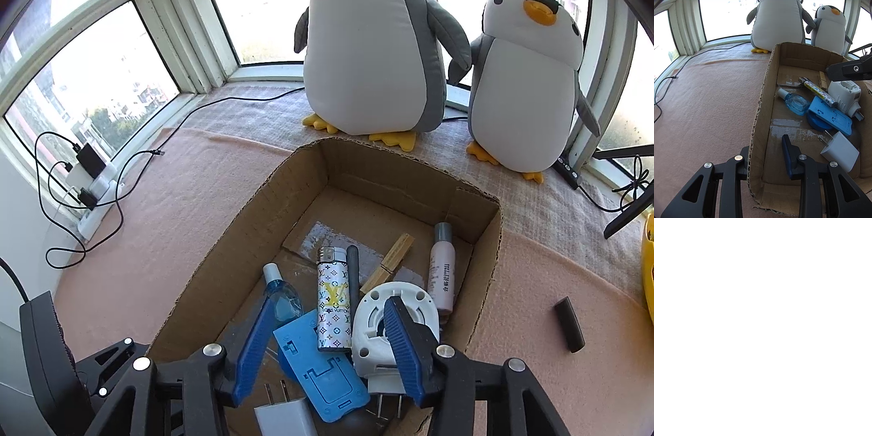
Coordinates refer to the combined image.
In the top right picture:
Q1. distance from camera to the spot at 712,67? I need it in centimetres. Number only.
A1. 26.0

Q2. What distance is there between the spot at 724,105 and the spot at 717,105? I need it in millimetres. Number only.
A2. 16

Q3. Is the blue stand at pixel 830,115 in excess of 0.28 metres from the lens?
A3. no

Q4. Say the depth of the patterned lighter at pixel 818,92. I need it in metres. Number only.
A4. 0.142

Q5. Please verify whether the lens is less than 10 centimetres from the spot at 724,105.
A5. no

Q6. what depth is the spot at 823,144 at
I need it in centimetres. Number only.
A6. 11.1

